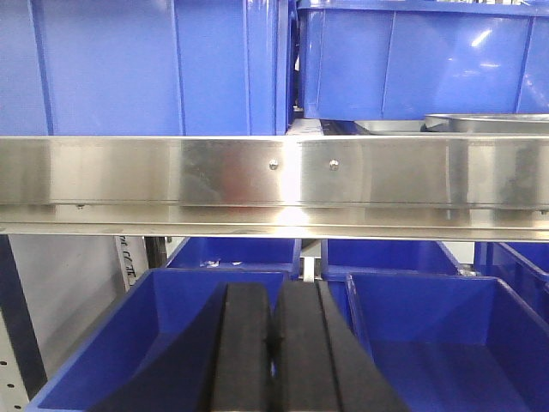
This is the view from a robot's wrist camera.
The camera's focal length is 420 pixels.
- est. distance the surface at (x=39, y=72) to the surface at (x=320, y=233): 12.7 in
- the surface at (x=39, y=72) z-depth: 16.8 in
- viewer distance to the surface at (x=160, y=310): 37.6 in
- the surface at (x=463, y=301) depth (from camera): 35.5 in
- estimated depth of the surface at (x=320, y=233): 16.2 in
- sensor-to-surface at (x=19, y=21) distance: 16.0 in
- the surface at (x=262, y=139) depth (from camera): 15.3 in
